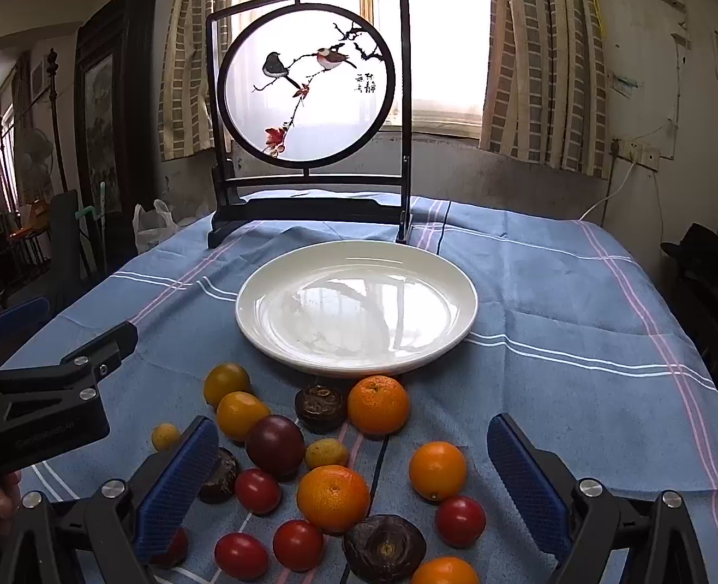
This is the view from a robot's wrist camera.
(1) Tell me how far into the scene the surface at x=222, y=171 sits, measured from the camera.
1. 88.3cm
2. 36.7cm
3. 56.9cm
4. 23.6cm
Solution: 3
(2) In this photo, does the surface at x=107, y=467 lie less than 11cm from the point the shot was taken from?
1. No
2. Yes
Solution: 1
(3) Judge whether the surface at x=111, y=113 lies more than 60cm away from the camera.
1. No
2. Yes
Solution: 2
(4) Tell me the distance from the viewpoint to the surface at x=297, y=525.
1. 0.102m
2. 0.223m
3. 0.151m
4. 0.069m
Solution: 3
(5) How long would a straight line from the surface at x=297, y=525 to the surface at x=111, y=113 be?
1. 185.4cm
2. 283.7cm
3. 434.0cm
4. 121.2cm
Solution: 1
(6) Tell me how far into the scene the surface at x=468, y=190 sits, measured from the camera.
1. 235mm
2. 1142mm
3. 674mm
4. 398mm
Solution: 2
